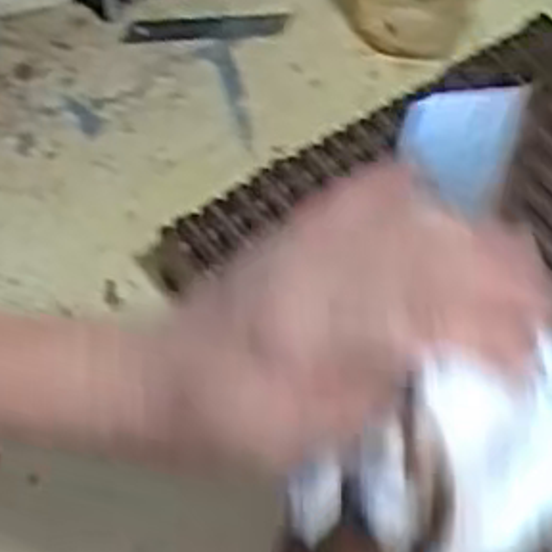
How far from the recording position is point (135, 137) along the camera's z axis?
0.729 metres

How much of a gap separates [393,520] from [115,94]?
1.376ft

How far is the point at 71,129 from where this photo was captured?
72.7 cm

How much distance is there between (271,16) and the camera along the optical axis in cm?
77.7

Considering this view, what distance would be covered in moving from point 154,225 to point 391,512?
0.327m

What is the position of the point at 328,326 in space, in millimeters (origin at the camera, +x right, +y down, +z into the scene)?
(17, 17, 411)

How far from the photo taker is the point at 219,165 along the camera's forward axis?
72.2 centimetres

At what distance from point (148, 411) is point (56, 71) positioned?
1.235ft

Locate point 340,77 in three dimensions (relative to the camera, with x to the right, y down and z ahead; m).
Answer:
(0.037, -0.114, 0.744)

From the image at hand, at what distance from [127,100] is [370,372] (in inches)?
14.99

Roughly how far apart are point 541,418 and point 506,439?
0.020 m

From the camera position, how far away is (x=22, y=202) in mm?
706

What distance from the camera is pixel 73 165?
0.720 meters

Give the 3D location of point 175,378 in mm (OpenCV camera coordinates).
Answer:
(-34, 34, 425)

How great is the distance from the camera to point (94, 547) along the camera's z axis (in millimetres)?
601

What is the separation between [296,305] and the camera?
1.368 feet

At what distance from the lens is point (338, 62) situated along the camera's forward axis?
74.5 cm
